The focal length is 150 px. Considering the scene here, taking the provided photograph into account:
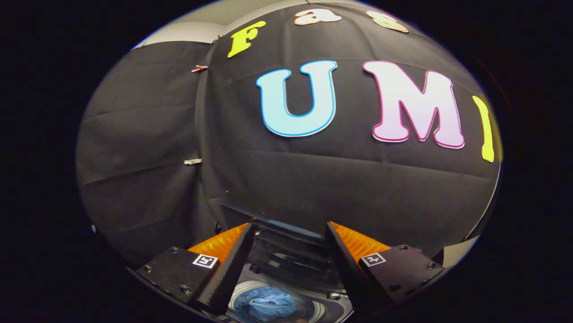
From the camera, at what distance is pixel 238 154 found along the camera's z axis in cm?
65.8

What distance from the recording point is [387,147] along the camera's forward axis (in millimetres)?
349

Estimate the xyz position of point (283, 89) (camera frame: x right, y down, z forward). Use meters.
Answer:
(-0.025, -0.325, 0.468)

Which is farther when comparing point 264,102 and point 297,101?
point 264,102

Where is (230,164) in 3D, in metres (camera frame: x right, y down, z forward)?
(-0.305, -0.018, 0.707)

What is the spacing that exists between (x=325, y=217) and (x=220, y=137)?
67.3cm

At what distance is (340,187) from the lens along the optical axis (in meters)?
0.451

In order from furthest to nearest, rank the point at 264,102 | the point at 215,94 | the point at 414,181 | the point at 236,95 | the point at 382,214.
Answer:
the point at 215,94
the point at 236,95
the point at 264,102
the point at 382,214
the point at 414,181

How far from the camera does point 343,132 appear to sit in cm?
40.9

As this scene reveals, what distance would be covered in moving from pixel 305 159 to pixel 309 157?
0.013 m

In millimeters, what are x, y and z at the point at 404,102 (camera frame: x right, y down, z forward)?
(328, -216, 284)

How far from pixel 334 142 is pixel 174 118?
889mm

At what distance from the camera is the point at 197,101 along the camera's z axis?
28.13 inches

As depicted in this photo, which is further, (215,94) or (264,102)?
(215,94)

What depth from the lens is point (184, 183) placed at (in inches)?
29.02

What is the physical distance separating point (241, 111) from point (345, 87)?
45.0 centimetres

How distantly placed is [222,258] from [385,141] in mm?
448

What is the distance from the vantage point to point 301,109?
456mm

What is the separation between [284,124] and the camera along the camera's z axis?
50.0cm

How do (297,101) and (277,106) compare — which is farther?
(277,106)

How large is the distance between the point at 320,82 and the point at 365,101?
0.535ft

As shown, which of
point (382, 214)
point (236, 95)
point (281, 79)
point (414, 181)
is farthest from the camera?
point (236, 95)

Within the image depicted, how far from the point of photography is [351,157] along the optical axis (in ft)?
1.355
